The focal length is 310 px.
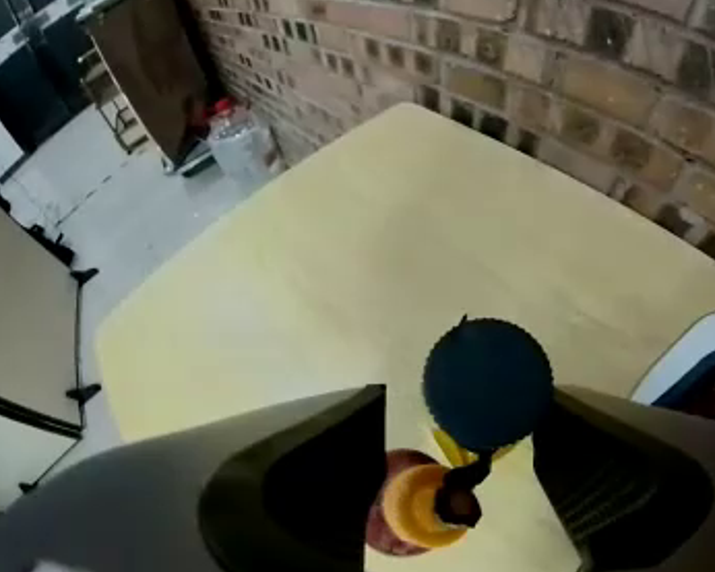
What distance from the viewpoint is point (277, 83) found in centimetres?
95.7

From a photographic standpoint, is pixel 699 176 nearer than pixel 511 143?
Yes

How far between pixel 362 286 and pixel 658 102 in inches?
14.64

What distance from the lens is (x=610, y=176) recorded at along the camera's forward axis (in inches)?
11.25

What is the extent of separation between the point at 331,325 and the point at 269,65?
0.991 m

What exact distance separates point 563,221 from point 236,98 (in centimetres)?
179.9

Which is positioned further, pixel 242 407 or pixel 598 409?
pixel 242 407

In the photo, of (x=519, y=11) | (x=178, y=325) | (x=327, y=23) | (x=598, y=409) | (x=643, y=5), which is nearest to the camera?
(x=598, y=409)

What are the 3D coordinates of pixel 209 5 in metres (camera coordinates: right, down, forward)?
(-0.704, -1.100, 1.000)

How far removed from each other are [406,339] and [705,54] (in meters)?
0.395

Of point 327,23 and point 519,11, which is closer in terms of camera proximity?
point 519,11

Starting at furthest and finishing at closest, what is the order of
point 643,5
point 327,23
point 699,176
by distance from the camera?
point 327,23 > point 699,176 > point 643,5

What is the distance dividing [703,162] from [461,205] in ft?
0.943

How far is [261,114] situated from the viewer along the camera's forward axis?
1352 mm

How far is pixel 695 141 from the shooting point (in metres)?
0.169

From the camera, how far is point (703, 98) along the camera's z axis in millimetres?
136

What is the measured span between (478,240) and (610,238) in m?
0.164

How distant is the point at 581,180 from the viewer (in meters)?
0.328

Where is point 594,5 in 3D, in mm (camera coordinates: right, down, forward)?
(209, -273, 166)

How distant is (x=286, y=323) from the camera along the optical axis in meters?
0.338

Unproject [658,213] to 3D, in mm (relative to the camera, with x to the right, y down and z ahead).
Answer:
(364, -81, 259)

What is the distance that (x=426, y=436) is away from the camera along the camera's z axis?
251 millimetres

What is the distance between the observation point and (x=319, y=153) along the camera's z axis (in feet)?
1.528
